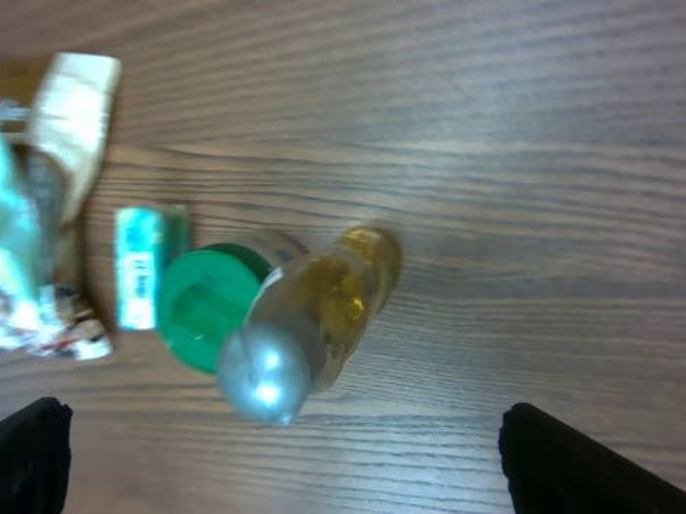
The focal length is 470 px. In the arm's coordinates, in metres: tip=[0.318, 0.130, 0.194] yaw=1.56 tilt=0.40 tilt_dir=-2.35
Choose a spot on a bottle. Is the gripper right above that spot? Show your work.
Bottle: pixel (330, 300)
Where the gripper would land: (387, 277)
Error right in the image ~ -0.011 m
Error up in the image ~ 0.006 m (measured in the arm's xy plane; from this camera angle, the point appears below the landing spot)
Image right, in the arm's axes = (cos(yaw), sin(yaw)) = (cos(1.56), sin(1.56)) = (0.011, 1.000)
Image up, in the arm's axes = (-sin(yaw), cos(yaw)) = (-1.000, 0.011)
Move = error right * image right + error up * image up = -0.011 * (0.011, 1.000) + 0.006 * (-1.000, 0.011) = (-0.006, -0.011) m
Target = tip + move = (0.318, 0.130) + (-0.006, -0.011) = (0.312, 0.119) m
Length of the move = sqrt((-0.006)**2 + (-0.011)**2) = 0.013 m
Lined up (within 0.02 m)? 0.013 < 0.02, so yes
